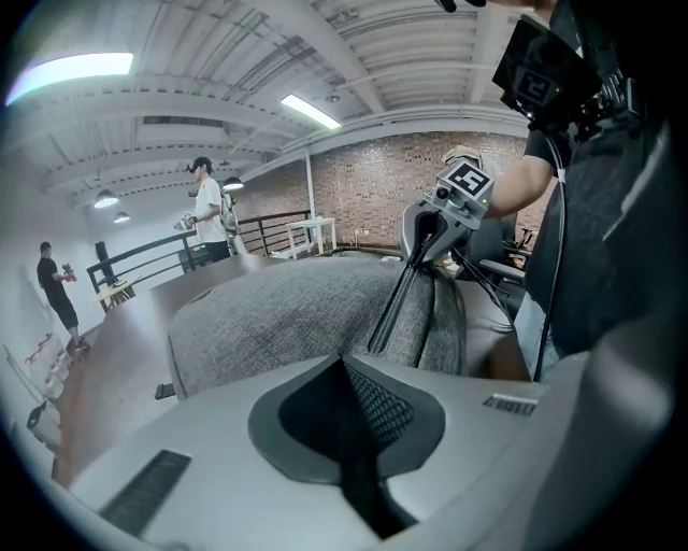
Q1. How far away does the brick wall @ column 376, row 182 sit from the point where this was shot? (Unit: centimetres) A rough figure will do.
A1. Somewhere near 315 cm.

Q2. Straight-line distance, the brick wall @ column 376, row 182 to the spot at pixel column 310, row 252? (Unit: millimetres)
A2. Straight line: 2157 mm.

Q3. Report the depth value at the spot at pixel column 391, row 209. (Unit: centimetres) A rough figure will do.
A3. About 321 cm.

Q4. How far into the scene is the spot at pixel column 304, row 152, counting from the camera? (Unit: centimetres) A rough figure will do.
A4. Approximately 345 cm.

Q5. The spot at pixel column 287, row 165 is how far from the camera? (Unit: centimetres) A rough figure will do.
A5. The depth is 385 cm.

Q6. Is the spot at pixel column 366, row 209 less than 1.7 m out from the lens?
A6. No

